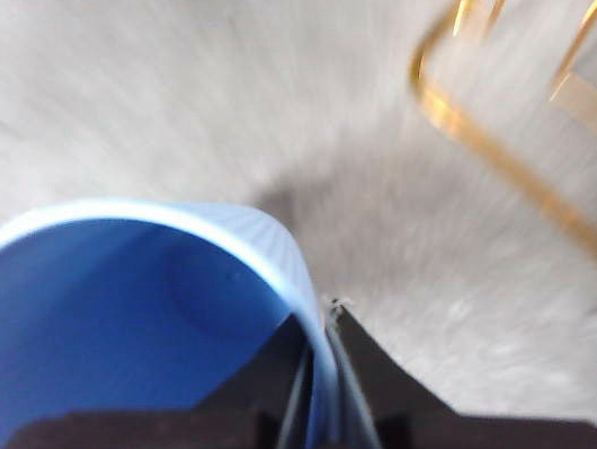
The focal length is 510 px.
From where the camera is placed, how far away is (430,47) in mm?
208

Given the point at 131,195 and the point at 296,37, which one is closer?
the point at 296,37

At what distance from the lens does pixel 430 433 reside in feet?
0.18

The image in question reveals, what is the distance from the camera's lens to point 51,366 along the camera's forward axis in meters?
0.14

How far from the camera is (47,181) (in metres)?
0.25

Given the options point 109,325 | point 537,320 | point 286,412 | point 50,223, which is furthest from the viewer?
point 537,320

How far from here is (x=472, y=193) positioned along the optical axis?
208 millimetres

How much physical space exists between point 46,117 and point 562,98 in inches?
9.09

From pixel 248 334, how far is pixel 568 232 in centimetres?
13.6

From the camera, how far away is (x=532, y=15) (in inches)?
7.80

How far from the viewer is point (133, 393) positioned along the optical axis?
0.528 ft

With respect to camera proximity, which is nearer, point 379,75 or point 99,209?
point 99,209

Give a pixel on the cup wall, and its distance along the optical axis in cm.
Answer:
(126,322), 17.3 cm

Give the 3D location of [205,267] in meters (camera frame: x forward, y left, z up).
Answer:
(0.202, 0.036, -0.017)

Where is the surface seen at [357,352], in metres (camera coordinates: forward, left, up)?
(0.102, -0.012, -0.026)

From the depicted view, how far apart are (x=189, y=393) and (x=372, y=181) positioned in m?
0.11

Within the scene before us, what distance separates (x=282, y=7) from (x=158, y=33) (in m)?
0.06

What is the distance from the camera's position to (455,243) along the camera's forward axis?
0.21 meters
